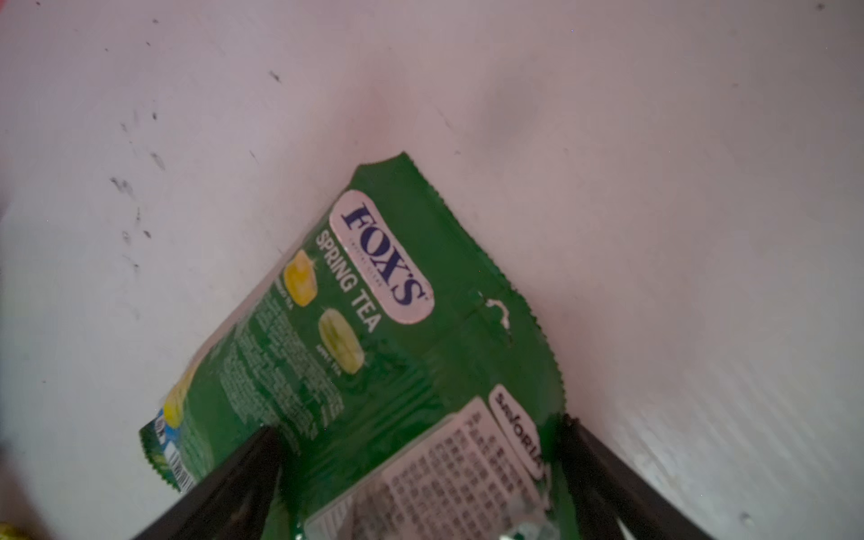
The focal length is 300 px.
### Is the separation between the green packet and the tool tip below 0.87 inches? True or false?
False

